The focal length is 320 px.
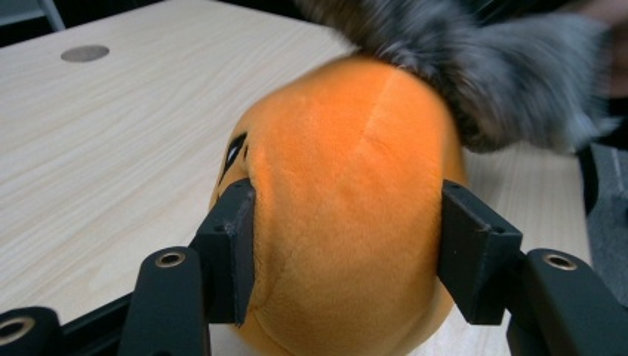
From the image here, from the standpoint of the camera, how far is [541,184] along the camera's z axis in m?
0.255

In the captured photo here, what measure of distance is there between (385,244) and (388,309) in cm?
1.7

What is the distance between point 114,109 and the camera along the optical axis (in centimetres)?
29.5

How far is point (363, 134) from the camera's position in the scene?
86 millimetres

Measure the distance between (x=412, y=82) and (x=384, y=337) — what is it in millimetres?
86

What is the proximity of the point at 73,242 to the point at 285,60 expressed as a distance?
28.9cm

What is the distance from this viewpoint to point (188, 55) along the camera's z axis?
384 millimetres

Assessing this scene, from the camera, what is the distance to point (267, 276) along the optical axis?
0.083 meters

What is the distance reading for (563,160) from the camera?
279mm

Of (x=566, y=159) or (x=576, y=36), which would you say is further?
(x=566, y=159)

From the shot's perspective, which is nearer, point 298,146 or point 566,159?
point 298,146

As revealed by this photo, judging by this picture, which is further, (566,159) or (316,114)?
(566,159)

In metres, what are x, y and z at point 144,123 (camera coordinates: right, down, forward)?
(-0.149, -0.048, 0.281)

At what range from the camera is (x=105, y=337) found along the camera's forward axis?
0.199ft

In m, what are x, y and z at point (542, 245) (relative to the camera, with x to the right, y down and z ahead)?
(0.151, 0.044, 0.210)

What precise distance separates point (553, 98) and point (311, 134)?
9.7 cm

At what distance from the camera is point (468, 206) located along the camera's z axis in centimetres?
8.0

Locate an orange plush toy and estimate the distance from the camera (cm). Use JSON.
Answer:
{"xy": [348, 200], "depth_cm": 8.2}
